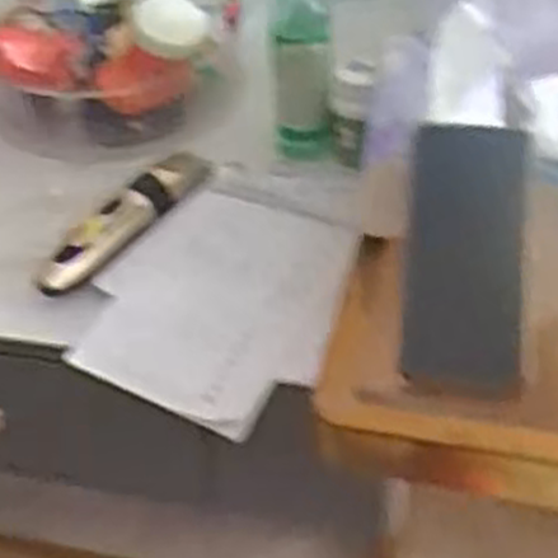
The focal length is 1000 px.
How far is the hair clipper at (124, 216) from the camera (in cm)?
78.6
